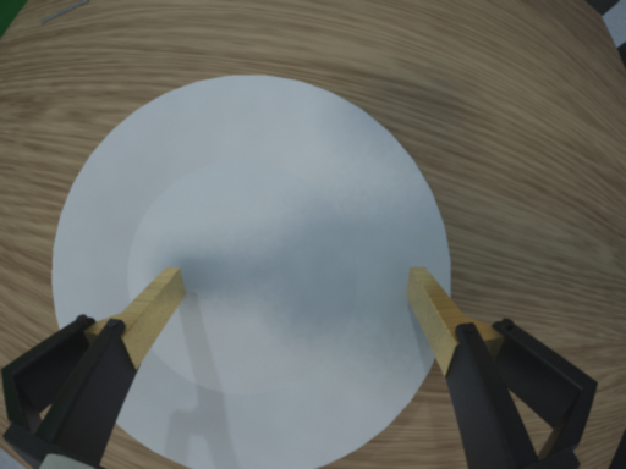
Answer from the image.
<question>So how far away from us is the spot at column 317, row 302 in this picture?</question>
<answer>141 mm.</answer>
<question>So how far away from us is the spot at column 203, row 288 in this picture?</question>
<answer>137 mm.</answer>
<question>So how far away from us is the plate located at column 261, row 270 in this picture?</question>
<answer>141 mm.</answer>
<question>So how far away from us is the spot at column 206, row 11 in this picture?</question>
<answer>162 mm.</answer>
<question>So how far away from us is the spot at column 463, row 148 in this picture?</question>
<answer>163 mm.</answer>
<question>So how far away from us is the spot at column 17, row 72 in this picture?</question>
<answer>145 mm.</answer>
